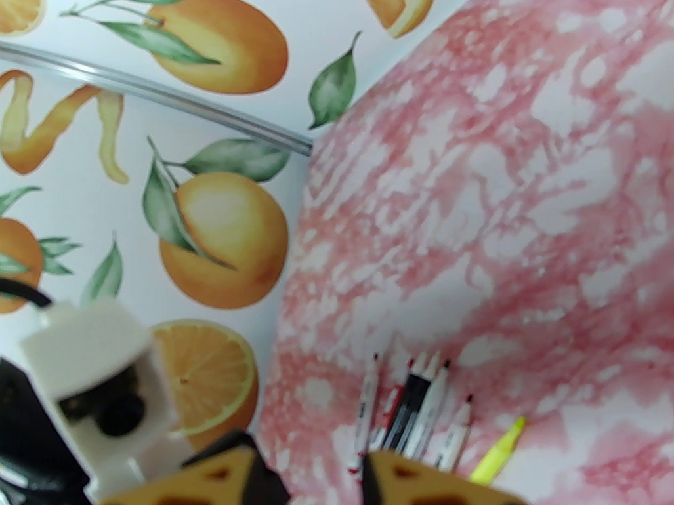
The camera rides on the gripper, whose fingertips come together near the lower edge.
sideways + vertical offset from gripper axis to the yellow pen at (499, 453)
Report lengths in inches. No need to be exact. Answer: 5 right, 6 down
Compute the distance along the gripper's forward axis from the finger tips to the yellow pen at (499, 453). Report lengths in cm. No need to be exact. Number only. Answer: 11
